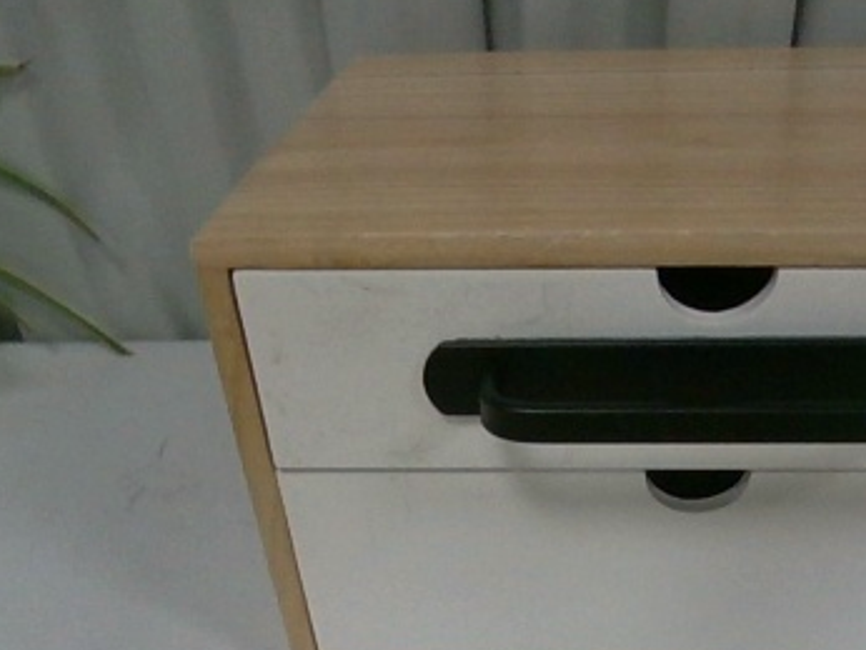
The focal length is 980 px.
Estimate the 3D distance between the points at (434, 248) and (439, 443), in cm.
7.5
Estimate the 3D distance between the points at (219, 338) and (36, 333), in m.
0.430
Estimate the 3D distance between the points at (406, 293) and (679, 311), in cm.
9.2
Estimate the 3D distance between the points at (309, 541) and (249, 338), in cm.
9.1
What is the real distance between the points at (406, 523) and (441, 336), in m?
0.085
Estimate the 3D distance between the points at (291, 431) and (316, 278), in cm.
6.2
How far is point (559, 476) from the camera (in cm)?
36.7
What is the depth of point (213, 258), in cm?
32.2
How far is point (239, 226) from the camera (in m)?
0.330
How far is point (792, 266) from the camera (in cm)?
31.9
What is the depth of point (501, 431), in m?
0.322
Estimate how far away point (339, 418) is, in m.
0.356
